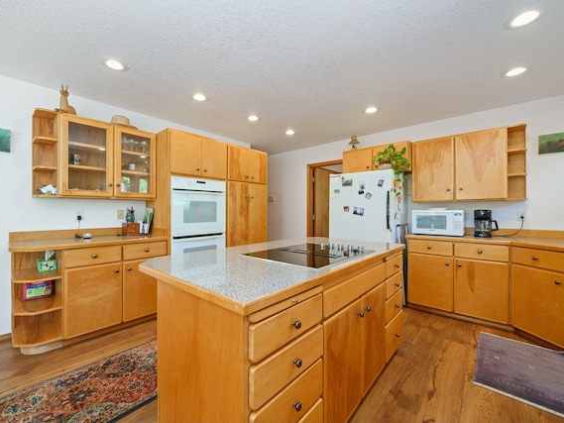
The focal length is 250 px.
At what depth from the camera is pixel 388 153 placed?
3.19 metres

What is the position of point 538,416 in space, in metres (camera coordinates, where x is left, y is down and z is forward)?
(-1.49, 1.20, 1.53)

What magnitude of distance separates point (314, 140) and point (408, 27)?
2.64m

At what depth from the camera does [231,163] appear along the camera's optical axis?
3.42m

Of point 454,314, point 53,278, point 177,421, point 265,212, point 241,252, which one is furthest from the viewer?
point 265,212

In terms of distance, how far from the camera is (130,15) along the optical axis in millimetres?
1509

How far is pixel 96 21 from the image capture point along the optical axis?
1548mm

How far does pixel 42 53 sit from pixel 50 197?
1253mm

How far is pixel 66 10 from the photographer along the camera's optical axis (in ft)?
4.78

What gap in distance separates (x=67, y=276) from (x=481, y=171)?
13.9 ft

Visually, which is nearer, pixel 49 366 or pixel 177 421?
pixel 177 421

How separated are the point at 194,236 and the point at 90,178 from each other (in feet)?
3.98

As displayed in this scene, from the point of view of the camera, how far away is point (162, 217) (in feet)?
9.25

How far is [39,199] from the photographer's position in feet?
7.73

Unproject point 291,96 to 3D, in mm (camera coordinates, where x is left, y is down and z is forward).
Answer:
(-96, -1209, 2647)

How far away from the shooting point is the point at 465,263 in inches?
109

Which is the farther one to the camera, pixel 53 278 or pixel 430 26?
pixel 53 278

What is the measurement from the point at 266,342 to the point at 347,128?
3.42 meters

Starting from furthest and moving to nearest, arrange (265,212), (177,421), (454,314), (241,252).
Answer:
1. (265,212)
2. (454,314)
3. (241,252)
4. (177,421)

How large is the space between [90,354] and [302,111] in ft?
10.4

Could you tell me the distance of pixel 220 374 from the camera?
2.88ft

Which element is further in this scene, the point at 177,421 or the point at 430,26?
the point at 430,26

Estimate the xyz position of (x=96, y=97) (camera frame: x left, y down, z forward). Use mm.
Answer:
(1992, -1220, 2594)
